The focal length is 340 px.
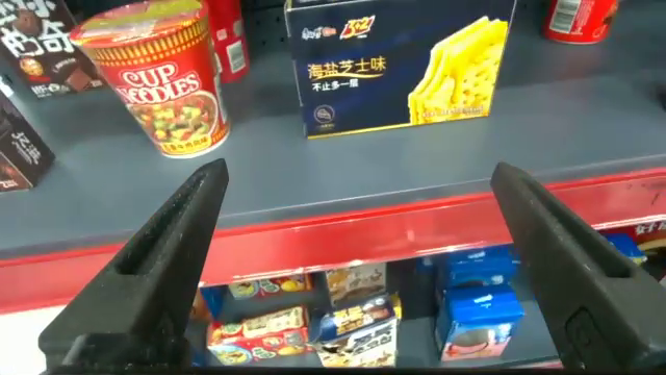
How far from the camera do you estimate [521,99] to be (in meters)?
0.32

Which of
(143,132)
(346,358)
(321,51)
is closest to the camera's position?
(321,51)

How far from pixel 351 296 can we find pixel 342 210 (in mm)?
298

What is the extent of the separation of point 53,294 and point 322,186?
215mm

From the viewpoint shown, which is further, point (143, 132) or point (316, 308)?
point (316, 308)

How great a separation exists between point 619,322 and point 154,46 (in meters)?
0.26

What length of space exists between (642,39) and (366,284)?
0.46m

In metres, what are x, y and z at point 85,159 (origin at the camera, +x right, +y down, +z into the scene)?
(-0.219, -0.030, 0.298)

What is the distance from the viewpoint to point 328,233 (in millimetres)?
244

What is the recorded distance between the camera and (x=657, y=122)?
10.97 inches

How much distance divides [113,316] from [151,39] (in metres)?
0.21

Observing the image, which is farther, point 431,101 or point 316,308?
point 316,308

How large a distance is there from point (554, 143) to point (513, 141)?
1.21 inches

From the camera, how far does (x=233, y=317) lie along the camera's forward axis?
21.23 inches

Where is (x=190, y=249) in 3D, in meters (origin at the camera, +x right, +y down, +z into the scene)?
(-0.039, 0.016, 0.093)

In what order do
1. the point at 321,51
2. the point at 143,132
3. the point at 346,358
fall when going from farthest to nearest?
the point at 346,358 → the point at 143,132 → the point at 321,51

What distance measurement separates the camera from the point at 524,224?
10.4cm

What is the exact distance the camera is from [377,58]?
255 mm

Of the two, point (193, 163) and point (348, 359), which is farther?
point (348, 359)

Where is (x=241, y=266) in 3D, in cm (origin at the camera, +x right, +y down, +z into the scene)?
(-6.8, 5.5, 25.4)

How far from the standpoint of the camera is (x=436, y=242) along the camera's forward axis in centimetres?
25.8

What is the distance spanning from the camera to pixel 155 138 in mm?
277

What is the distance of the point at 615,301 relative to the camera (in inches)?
2.80
